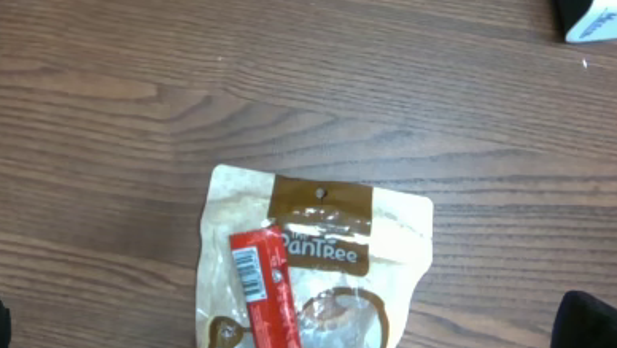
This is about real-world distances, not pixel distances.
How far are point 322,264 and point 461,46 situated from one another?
19.4 centimetres

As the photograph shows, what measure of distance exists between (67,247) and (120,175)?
6.0cm

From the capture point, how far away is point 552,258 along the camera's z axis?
14.90 inches

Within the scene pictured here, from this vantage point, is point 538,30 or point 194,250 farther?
point 538,30

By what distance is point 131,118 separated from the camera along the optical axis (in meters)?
0.36

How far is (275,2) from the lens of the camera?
1.254ft

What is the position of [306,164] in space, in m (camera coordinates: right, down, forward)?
(-0.002, -0.007, 0.371)

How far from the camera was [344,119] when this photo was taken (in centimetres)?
37.7

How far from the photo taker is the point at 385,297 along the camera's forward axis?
1.137ft

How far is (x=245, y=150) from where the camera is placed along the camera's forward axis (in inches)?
14.51

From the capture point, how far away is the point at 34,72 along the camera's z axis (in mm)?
361

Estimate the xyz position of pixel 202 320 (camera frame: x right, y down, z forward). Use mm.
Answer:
(-71, 97, 346)

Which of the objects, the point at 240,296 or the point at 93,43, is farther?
the point at 93,43

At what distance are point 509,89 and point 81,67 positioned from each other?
1.039 feet

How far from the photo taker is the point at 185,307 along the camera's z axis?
1.160 feet

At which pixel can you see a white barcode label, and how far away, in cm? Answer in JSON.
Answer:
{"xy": [247, 272], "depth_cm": 32.8}

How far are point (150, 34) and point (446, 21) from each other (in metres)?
0.22

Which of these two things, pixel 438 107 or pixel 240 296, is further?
pixel 438 107
